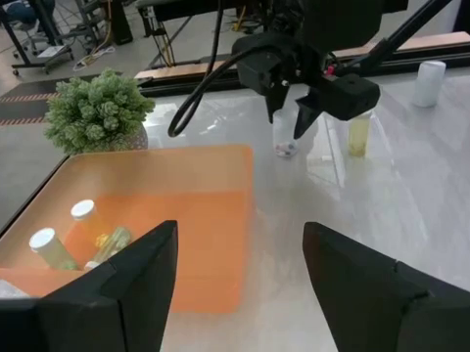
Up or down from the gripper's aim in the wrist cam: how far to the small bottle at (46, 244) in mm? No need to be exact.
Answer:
115 millimetres down
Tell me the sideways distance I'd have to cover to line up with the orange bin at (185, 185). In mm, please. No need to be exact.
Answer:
48 millimetres left
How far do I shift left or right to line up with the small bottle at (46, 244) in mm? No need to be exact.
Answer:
179 millimetres left
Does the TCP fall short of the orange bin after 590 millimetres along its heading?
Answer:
no
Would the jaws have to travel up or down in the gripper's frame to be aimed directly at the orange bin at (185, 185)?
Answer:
down
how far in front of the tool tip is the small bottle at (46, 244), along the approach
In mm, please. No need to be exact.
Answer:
~179 millimetres
